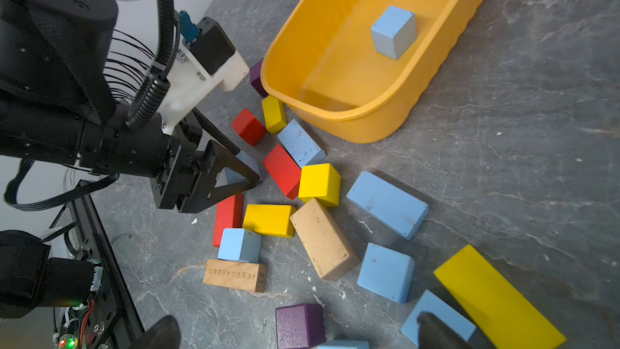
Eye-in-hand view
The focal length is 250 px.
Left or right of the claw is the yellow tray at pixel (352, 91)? right
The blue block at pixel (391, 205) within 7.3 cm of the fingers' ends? No
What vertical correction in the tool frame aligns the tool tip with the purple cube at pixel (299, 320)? Down 8.3 cm
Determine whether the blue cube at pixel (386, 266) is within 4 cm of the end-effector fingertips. No
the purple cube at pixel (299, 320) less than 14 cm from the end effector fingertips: Yes
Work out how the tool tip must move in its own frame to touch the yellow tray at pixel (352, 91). Right 5.9 cm; up 5.3 cm; forward 22.6 cm
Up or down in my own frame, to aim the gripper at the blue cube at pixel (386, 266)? Down
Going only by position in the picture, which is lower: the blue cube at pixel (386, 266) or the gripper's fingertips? The gripper's fingertips
